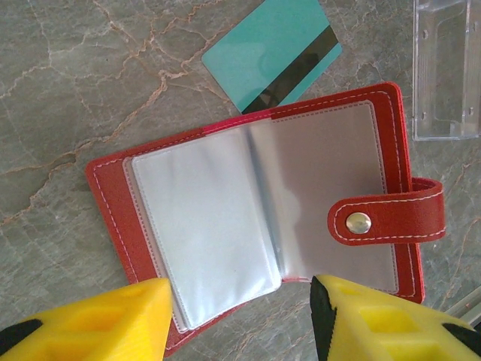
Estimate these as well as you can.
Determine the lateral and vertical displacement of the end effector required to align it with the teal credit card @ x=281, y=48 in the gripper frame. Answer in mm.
23 mm to the right, 67 mm up.

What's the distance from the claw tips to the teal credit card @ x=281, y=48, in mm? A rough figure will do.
Roughly 136 mm.

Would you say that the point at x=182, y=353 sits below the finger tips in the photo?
Yes.

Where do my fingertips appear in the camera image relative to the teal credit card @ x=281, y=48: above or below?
Below.

